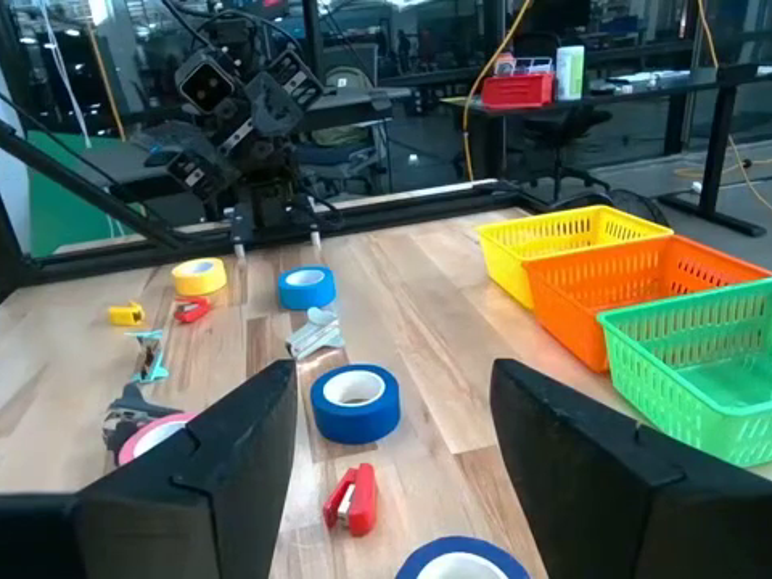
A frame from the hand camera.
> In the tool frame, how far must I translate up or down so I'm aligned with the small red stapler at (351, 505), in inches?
6 in down
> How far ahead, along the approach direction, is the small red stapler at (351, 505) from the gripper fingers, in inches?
5 in
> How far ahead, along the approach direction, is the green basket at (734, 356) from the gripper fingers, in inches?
9 in
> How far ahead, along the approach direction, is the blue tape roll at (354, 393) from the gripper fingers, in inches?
9 in
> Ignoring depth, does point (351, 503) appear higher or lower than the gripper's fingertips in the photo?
lower
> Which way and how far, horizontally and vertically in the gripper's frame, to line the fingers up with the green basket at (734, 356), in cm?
27 cm to the right / 12 cm down
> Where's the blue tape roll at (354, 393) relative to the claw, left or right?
left
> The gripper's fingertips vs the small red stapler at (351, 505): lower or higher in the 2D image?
higher
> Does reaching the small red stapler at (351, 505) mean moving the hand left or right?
left
